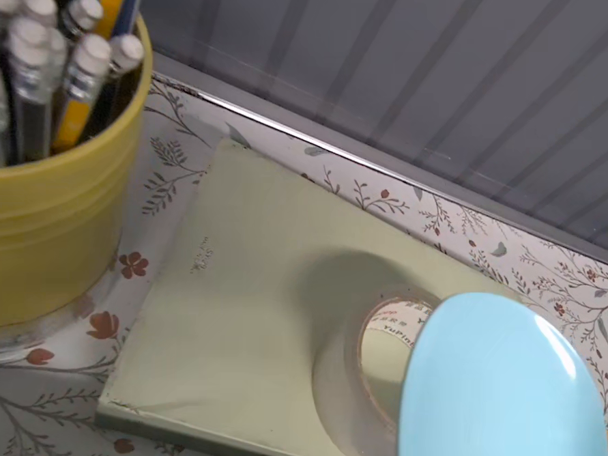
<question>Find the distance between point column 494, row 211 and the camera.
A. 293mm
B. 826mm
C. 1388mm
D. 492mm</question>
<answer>D</answer>
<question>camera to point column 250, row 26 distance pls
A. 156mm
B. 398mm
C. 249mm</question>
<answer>B</answer>
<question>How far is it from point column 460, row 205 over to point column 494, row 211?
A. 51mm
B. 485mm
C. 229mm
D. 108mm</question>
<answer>A</answer>
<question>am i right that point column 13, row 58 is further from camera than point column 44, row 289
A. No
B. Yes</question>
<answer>A</answer>
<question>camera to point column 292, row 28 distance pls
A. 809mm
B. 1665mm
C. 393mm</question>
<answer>C</answer>
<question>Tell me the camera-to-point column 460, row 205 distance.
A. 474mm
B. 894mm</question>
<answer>A</answer>
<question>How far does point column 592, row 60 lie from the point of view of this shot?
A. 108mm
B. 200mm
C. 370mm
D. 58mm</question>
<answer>C</answer>
